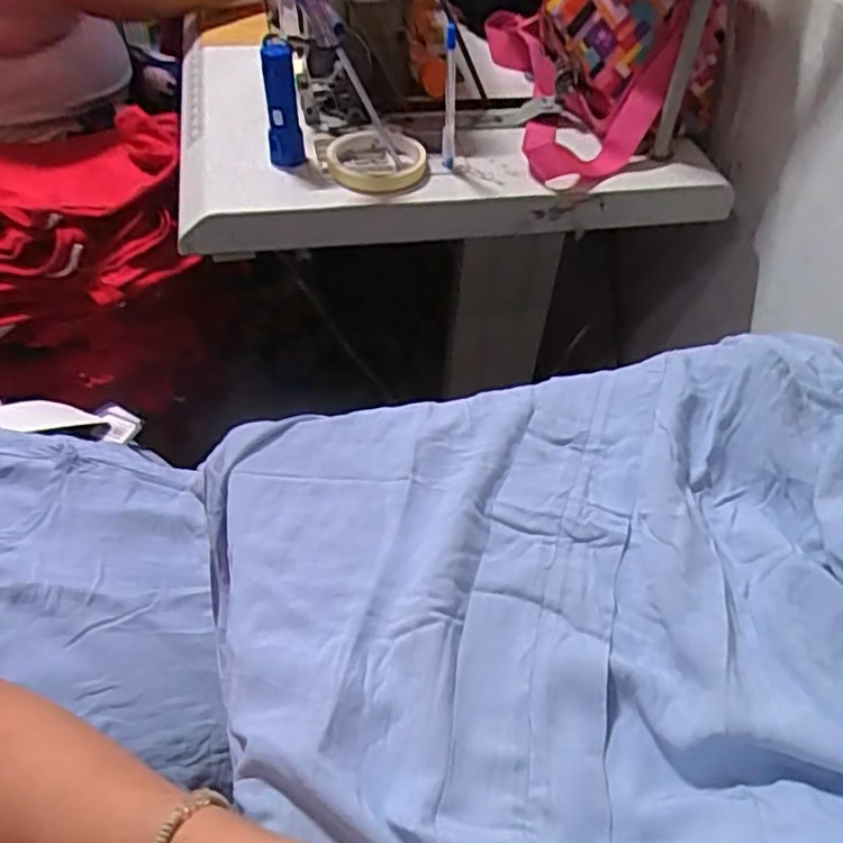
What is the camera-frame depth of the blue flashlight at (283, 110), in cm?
63.3
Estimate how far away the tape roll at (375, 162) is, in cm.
66.2
